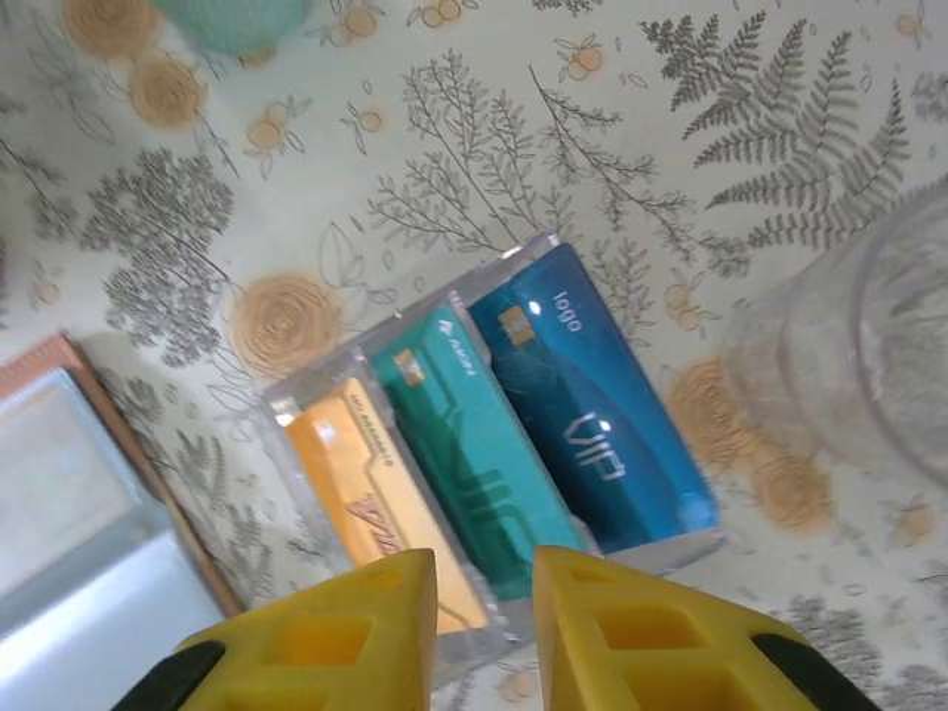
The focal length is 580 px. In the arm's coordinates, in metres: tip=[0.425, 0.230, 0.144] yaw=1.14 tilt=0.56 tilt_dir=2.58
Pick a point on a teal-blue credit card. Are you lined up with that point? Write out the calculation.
Teal-blue credit card: pixel (485, 473)
Where the gripper would land: (460, 501)
Offset right in the picture ~ 0.007 m
Offset up in the picture ~ 0.009 m
Picture right, in the arm's axes = (cos(yaw), sin(yaw)) = (cos(1.14), sin(1.14)) = (0.418, 0.909)
Picture up, in the arm's axes = (-sin(yaw), cos(yaw)) = (-0.909, 0.418)
Move = offset right * picture right + offset up * picture up = 0.007 * (0.418, 0.909) + 0.009 * (-0.909, 0.418) = (-0.005, 0.010) m
Target = tip + move = (0.425, 0.230) + (-0.005, 0.010) = (0.420, 0.240) m
Length of the move = sqrt((-0.005)**2 + 0.010**2) = 0.011 m
Lined up (within 0.02 m)? 0.011 < 0.02, so yes
